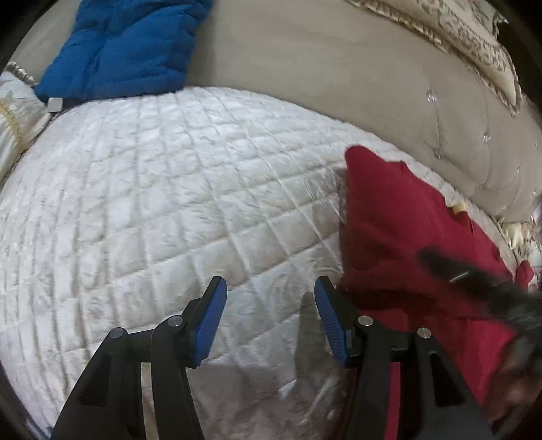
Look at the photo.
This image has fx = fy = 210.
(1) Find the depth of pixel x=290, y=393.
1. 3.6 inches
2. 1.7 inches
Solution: 1. 3.6 inches
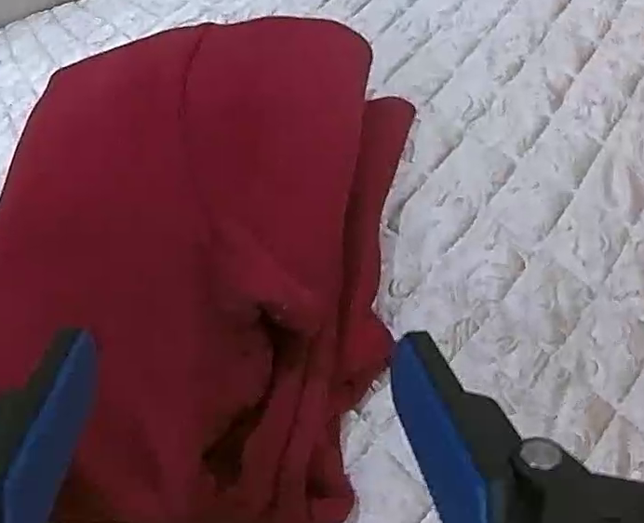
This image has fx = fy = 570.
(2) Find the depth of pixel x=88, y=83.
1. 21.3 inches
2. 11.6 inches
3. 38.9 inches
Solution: 2. 11.6 inches
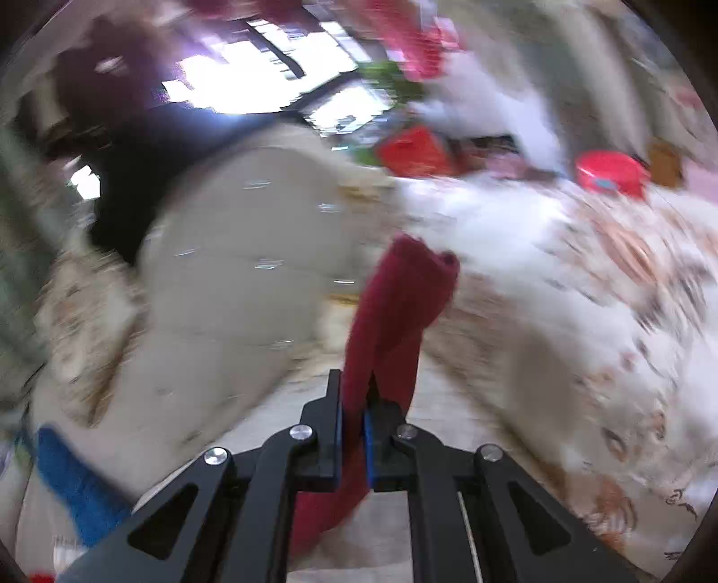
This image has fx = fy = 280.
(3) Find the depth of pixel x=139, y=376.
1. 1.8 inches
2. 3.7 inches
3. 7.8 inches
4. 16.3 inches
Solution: 4. 16.3 inches
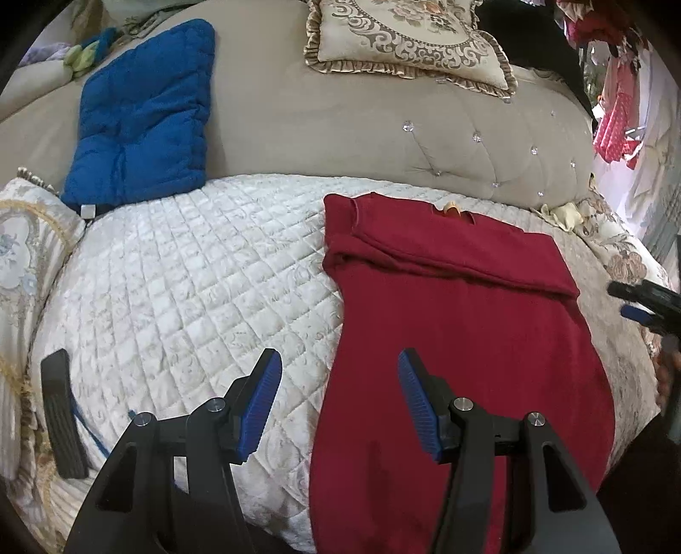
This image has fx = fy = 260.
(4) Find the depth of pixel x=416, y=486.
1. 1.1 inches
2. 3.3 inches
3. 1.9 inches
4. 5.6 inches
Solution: 4. 5.6 inches
